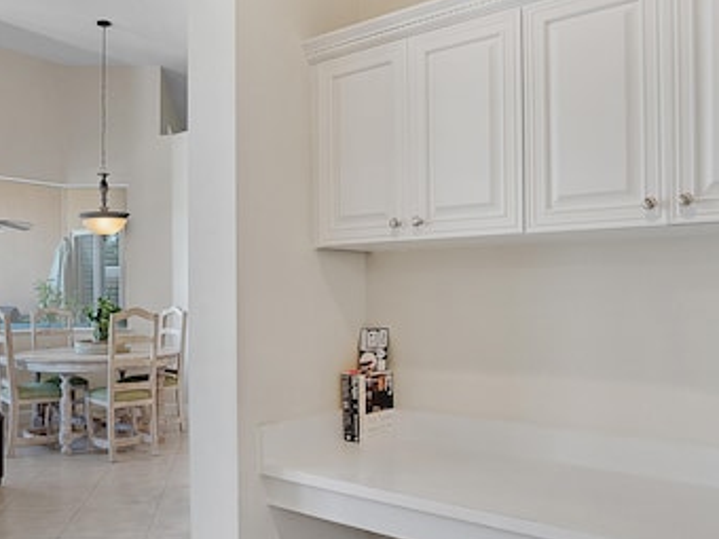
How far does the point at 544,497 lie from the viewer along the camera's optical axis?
1879mm

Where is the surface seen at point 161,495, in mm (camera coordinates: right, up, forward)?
(-1317, -1503, 4325)

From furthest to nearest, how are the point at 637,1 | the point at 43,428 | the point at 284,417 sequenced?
the point at 43,428 > the point at 284,417 > the point at 637,1

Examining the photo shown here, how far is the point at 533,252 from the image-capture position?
7.69 ft

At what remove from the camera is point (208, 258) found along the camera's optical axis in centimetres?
220

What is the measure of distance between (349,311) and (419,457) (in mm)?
619

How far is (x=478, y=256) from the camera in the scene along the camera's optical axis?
8.06 feet

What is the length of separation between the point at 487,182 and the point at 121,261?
5969mm

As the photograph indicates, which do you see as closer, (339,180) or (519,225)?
(519,225)

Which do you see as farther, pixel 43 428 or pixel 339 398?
pixel 43 428

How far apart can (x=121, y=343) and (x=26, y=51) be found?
3.24 m

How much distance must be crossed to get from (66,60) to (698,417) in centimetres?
673

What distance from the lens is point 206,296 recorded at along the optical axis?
2.20m

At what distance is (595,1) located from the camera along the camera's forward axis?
1889 millimetres

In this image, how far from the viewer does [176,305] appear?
23.2 feet

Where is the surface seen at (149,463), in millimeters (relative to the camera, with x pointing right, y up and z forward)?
(-1652, -1525, 5102)

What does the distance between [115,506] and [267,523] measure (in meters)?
2.31

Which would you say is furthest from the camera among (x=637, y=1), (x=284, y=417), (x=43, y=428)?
(x=43, y=428)

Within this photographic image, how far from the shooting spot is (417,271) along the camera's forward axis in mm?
2594

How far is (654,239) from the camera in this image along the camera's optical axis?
2116 mm

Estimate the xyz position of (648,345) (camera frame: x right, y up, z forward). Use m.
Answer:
(0.86, -0.23, 2.12)

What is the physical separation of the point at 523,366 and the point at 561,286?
0.30 meters

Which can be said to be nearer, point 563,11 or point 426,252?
point 563,11
